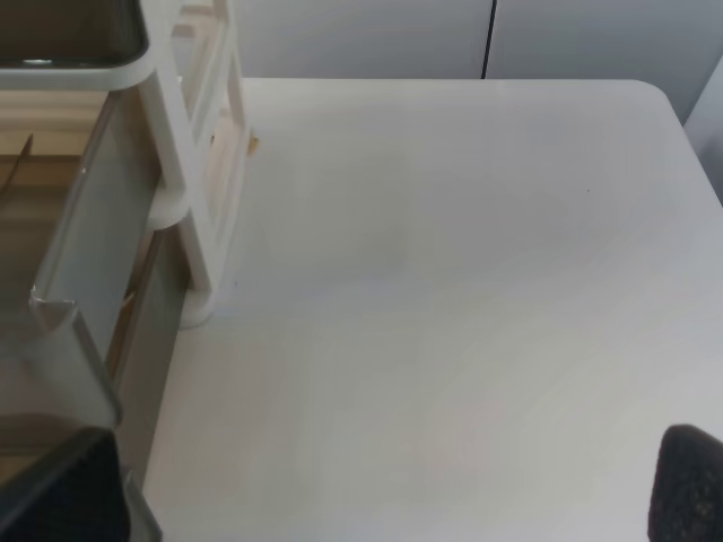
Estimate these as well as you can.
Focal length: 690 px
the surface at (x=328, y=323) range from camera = 457 mm.
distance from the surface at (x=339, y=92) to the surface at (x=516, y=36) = 207 mm.
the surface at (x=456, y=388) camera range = 429 mm.
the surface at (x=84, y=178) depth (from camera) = 278 mm.
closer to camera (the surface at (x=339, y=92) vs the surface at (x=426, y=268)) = The surface at (x=426, y=268).
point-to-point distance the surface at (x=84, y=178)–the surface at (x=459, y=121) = 385 mm.
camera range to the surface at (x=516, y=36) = 695 mm.
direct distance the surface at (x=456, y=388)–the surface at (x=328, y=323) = 95 mm.
